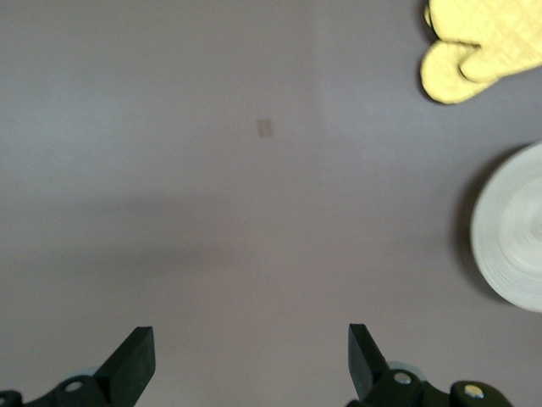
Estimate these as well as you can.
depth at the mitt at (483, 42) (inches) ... 19.9
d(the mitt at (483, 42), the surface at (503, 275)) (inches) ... 15.3
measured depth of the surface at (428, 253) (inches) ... 23.3
